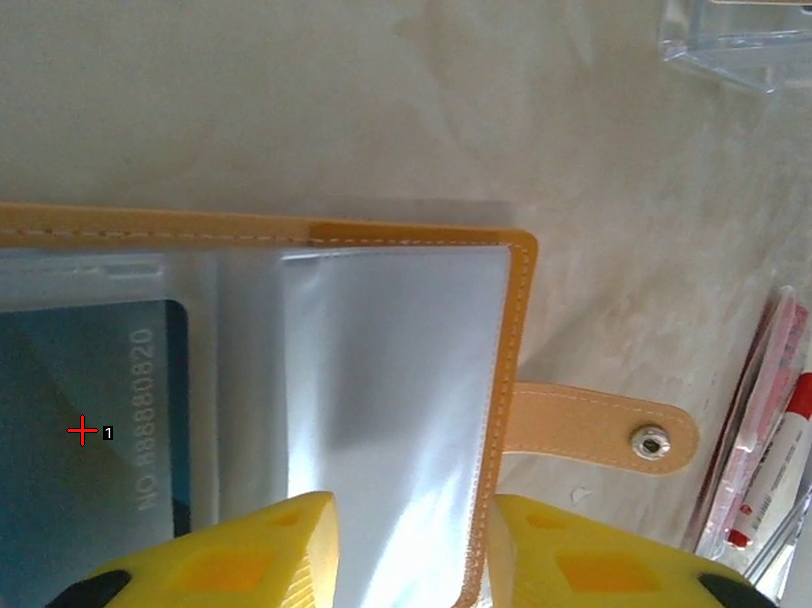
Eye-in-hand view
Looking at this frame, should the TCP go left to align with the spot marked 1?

Yep.

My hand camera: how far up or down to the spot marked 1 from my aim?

Up by 1.2 inches.

